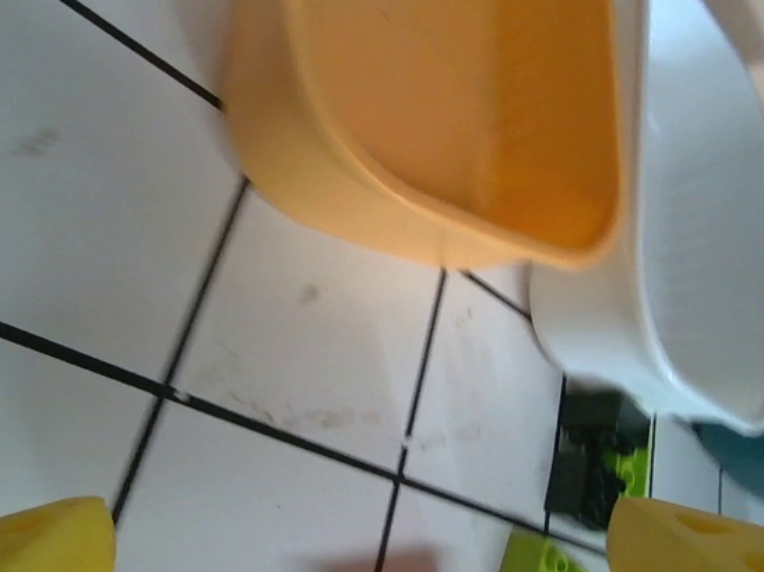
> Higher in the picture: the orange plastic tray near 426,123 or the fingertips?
the orange plastic tray near 426,123
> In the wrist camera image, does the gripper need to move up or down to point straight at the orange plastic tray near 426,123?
up
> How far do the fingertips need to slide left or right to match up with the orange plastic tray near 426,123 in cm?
3.2 cm right
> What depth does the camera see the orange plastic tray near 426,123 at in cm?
about 25.3 cm
